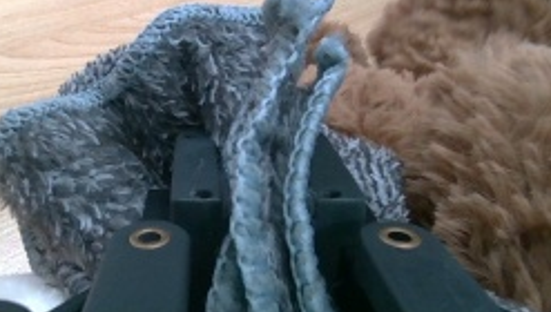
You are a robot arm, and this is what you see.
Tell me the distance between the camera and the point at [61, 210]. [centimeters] 9.0
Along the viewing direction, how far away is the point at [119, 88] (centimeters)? 10.3
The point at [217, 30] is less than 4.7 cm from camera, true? no
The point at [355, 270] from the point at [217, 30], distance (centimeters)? 5.9
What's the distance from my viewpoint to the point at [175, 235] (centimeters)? 7.5
